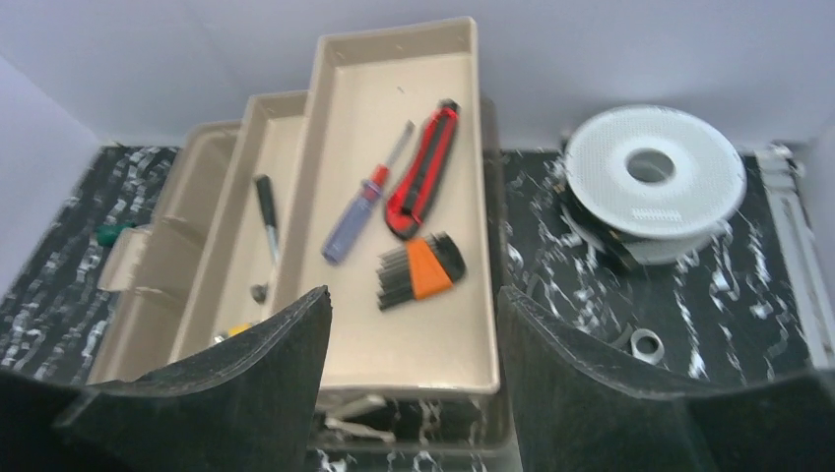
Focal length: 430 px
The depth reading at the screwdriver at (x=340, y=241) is 375 millimetres.
